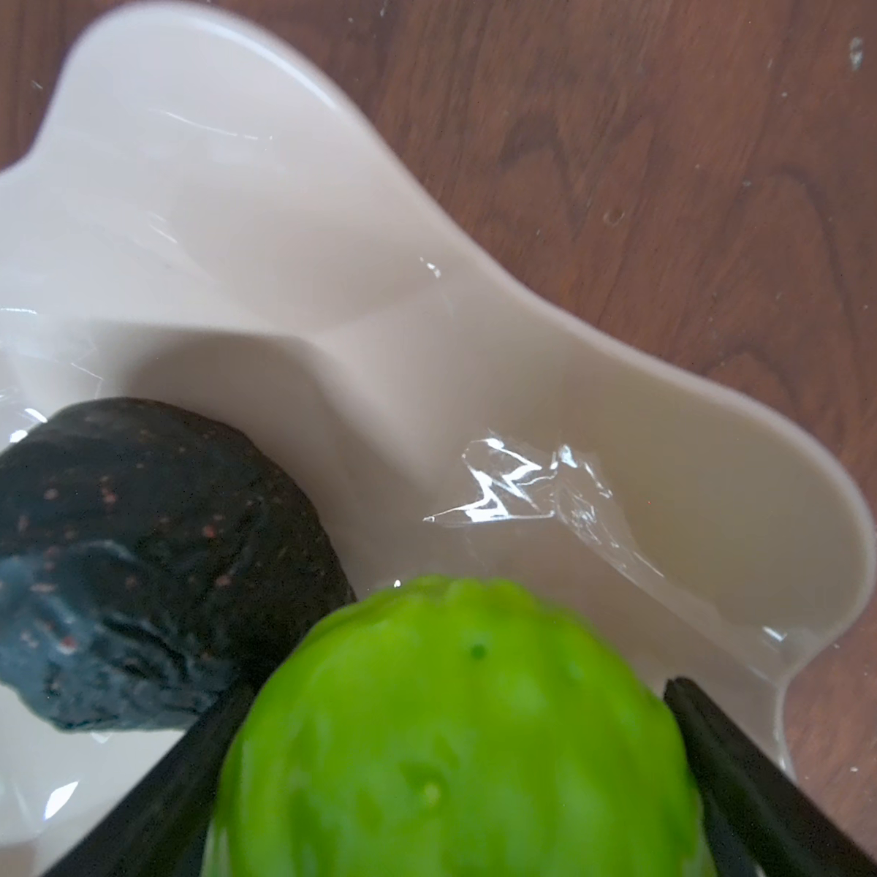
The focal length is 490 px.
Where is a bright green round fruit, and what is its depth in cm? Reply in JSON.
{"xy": [453, 758], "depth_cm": 6.2}
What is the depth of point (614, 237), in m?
0.123
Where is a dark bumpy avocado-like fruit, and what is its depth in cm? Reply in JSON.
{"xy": [128, 561], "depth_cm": 8.1}
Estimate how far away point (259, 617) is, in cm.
9.5
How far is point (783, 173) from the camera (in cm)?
11.7
